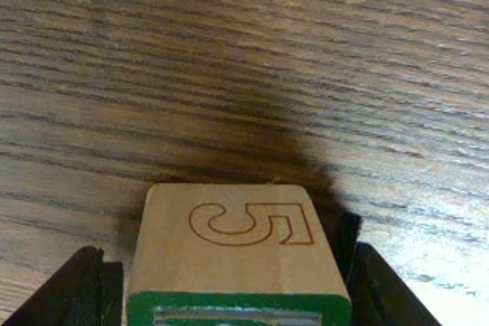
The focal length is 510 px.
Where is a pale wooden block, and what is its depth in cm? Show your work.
Position in the image: (238, 301)
Endpoints: (132, 278), (340, 278)
Apparent size = 340 - 132 = 208 px
Actual size: about 3.0 cm
Depth = focal length * actual size / apparent size = 510 * 3.0 / 208 = 7.4 cm
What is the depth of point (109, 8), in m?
0.085
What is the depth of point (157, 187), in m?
0.094
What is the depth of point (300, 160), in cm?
9.4
